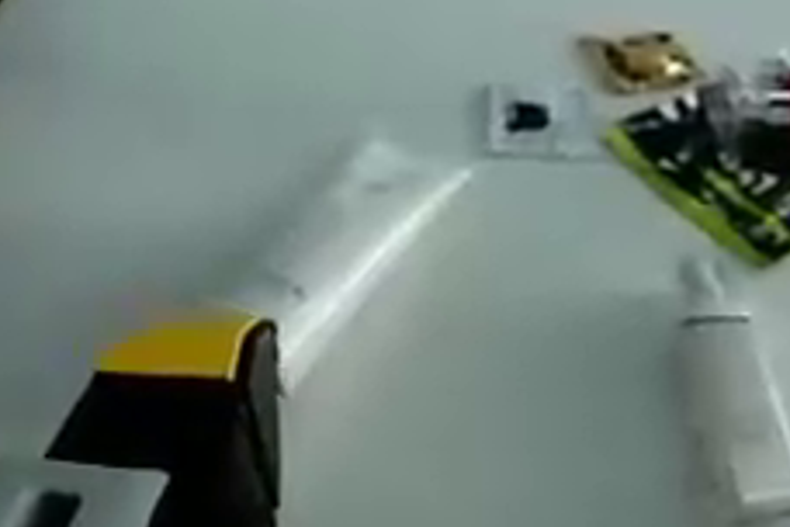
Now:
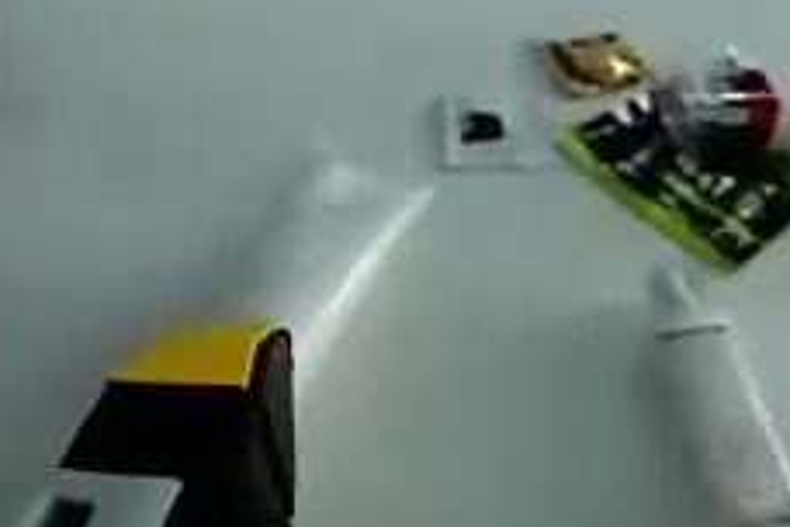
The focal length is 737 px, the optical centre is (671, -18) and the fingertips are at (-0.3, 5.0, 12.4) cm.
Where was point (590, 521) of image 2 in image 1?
[594, 508]
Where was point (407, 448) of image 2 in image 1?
[417, 426]
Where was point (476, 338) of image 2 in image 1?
[501, 321]
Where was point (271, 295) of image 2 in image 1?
[299, 267]
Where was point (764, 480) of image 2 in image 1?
[771, 473]
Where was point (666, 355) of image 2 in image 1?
[686, 343]
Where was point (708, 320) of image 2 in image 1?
[731, 311]
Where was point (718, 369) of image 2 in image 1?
[736, 359]
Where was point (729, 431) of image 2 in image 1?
[739, 422]
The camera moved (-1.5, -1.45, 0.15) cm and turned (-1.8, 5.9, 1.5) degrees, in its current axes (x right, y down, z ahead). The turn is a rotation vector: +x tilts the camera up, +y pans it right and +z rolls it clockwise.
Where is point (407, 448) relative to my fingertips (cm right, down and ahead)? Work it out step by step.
Same point in image 1: (417, 426)
Lens distortion: too large to triangulate
Estimated depth ≈ 20.8 cm
Right of the camera ≈ -9.3 cm
Down from the camera ≈ 16.3 cm
Offset = (right, down, depth) − fingertips = (-9.3, 16.3, 20.8) − (-0.3, 5.0, 12.4) = (-9.0, 11.3, 8.4) cm
Is that point where the fingertips would close? no
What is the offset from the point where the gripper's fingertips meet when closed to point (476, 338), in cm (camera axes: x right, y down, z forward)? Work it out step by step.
Same point in image 1: (501, 321)
Lens distortion: too large to triangulate
Estimated depth ≈ 26.1 cm
Right of the camera ≈ -7.7 cm
Down from the camera ≈ 14.1 cm
Offset = (right, down, depth) − fingertips = (-7.7, 14.1, 26.1) − (-0.3, 5.0, 12.4) = (-7.4, 9.1, 13.7) cm
Is that point where the fingertips would close? no
